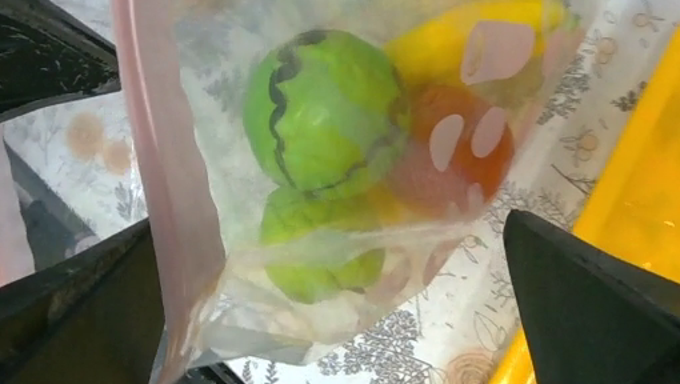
For this image, determine the depth of pixel 615,52.
Answer: about 34.2 centimeters
For this image, determine the depth of pixel 123,371.
Answer: about 11.6 centimeters
For this image, determine the depth of pixel 91,311.
Answer: about 10.1 centimeters
For this image, determine the depth of pixel 83,183.
Answer: about 47.6 centimeters
For this image, determine the depth of pixel 552,91.
Answer: about 34.9 centimeters
For this image, determine the depth of pixel 55,51.
Answer: about 18.7 centimeters
